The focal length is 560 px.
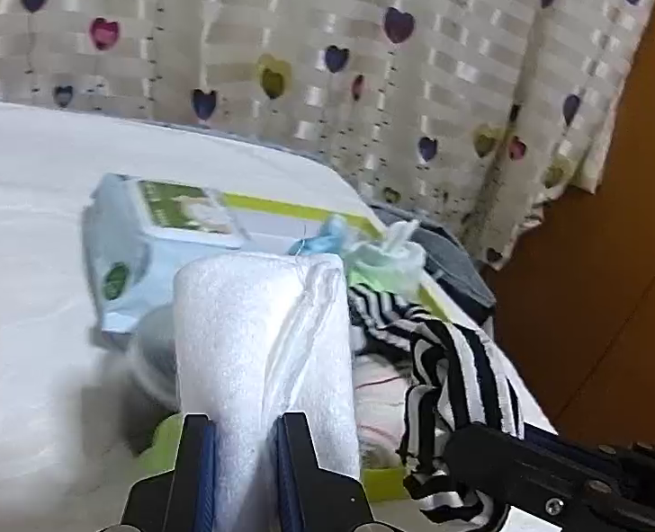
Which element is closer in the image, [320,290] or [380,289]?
[320,290]

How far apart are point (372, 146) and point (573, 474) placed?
3.164ft

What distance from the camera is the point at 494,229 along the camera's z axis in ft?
3.83

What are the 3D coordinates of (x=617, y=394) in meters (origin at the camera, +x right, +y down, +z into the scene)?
(0.593, 0.246, 0.988)

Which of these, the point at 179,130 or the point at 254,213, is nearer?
the point at 254,213

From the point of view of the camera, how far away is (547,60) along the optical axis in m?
0.99

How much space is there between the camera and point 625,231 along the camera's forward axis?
101.2 centimetres

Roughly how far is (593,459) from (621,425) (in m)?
1.00

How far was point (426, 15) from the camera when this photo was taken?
35.90 inches

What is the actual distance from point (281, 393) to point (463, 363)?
0.07 meters

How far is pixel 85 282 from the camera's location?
0.34 meters

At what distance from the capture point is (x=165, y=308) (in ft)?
0.85

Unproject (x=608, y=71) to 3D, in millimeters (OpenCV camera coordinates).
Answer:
(582, -391, 976)

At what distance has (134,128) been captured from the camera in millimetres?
597

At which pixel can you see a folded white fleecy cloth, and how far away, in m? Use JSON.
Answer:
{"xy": [259, 344], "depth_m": 0.129}

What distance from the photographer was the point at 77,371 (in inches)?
10.95

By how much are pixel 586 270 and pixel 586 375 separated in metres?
0.21

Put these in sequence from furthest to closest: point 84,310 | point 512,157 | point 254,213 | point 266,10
point 512,157, point 266,10, point 254,213, point 84,310
